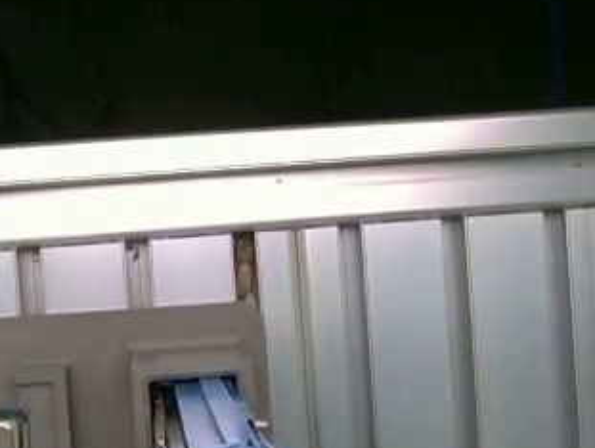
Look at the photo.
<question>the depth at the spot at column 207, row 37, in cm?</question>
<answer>111.1 cm</answer>
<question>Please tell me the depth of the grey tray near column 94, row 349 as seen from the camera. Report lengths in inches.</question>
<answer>10.3 in</answer>
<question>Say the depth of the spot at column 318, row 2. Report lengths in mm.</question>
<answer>1140 mm</answer>
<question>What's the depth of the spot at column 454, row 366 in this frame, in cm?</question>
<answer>29.5 cm</answer>
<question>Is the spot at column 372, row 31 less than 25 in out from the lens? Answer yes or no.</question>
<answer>no</answer>
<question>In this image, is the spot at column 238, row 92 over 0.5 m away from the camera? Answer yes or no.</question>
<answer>yes</answer>
